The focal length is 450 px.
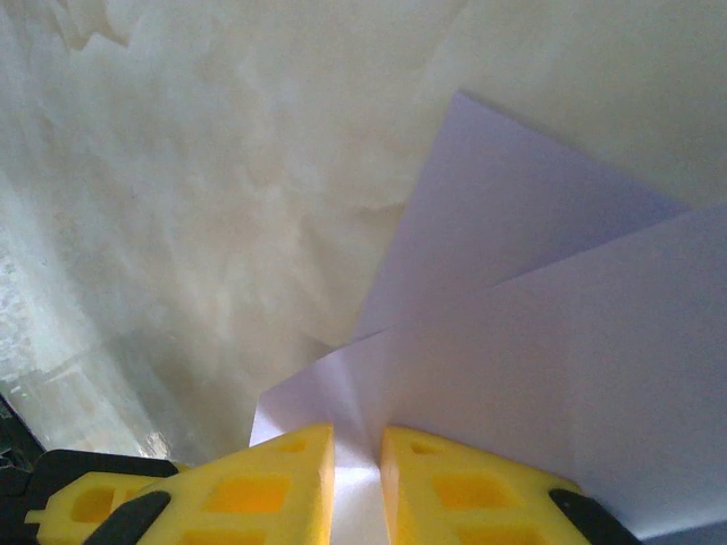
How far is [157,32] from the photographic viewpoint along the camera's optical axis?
101mm

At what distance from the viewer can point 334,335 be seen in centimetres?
9.3

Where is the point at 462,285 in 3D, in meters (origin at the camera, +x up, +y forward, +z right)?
(-0.001, 0.070, 0.016)

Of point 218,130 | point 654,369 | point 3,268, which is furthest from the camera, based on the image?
point 3,268

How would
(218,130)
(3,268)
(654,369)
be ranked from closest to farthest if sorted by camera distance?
(654,369) → (218,130) → (3,268)

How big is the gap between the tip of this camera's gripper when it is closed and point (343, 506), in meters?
0.022

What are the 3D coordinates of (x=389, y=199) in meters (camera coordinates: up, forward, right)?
(0.013, 0.075, 0.004)

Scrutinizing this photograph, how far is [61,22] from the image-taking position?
0.128 m

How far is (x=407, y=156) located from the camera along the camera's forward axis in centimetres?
7.0

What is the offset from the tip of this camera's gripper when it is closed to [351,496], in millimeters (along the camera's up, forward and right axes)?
(-14, 7, -3)

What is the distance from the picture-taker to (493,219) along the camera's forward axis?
6.4 cm

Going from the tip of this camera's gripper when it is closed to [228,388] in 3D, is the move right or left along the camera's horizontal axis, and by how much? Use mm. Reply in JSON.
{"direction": "left", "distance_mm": 39}

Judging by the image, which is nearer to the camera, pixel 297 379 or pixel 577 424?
pixel 577 424

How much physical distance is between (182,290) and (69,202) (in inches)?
2.87

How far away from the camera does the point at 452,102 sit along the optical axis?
0.063 m

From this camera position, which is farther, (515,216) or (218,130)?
(218,130)

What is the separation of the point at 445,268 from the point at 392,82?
3.0 cm

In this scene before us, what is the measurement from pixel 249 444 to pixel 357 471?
0.151ft

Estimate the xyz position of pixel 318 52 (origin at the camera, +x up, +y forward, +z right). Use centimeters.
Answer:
(3.8, 7.5, -0.8)

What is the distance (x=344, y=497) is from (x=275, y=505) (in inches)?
1.36

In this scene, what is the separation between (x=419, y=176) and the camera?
70 mm

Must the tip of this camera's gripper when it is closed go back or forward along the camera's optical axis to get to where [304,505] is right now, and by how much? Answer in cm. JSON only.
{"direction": "back", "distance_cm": 3.2}

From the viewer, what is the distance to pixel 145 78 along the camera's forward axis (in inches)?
4.30

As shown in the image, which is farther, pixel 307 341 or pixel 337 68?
pixel 307 341

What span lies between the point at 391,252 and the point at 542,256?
2.6 centimetres

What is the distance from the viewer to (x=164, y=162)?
11.5 cm

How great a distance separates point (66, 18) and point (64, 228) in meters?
0.080
